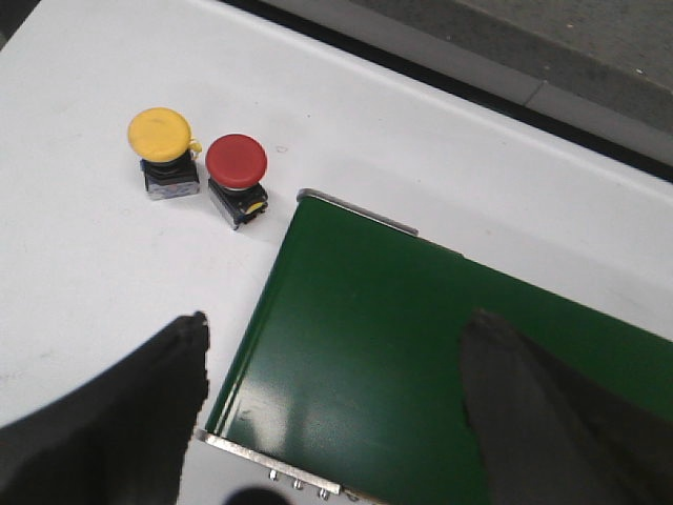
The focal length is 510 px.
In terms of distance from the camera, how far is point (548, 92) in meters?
0.43

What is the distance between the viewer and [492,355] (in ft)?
0.34

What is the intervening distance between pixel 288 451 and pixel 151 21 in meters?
0.36

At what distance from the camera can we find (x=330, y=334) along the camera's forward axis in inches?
11.83

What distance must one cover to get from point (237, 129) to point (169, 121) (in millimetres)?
91

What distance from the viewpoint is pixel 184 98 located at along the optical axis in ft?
1.37

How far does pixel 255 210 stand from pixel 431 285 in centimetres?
13.3

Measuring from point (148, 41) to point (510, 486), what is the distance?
43.9cm

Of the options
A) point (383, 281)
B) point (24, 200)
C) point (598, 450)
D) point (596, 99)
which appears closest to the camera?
point (598, 450)

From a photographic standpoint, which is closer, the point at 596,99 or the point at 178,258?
the point at 178,258

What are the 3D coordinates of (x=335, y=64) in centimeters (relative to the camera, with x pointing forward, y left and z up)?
(45.4, 0.1, 14.5)

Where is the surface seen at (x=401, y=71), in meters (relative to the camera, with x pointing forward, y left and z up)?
(0.460, -0.057, 0.141)

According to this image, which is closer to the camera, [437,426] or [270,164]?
[437,426]

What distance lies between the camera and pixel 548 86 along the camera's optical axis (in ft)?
1.41

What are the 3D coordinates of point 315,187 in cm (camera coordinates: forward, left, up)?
(40.7, 1.7, 3.3)

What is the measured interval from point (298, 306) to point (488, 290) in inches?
4.77

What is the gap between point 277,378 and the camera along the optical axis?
0.940 feet

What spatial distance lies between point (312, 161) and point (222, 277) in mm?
118

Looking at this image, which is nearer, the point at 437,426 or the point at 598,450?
the point at 598,450

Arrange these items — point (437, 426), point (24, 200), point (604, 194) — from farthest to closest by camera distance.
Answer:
point (604, 194)
point (24, 200)
point (437, 426)

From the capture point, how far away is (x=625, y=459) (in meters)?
0.07

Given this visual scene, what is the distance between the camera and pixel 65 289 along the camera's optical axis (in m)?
0.35

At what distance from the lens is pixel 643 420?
0.243 ft
